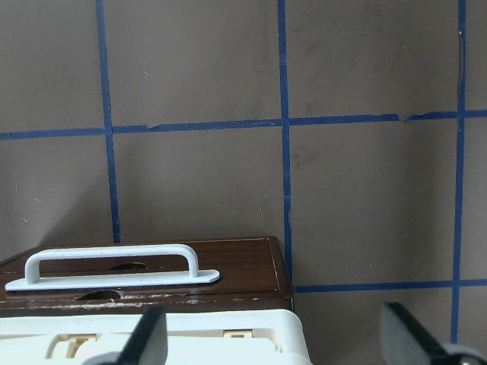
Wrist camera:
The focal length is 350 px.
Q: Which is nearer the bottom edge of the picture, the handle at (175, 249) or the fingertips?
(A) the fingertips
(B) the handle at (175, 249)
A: (A) the fingertips
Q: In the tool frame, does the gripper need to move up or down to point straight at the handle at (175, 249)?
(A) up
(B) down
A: (B) down
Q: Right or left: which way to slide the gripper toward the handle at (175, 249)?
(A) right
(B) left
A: (B) left
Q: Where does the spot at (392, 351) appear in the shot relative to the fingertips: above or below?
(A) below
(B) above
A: (A) below
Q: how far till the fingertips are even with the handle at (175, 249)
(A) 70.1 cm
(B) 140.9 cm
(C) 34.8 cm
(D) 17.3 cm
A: (D) 17.3 cm
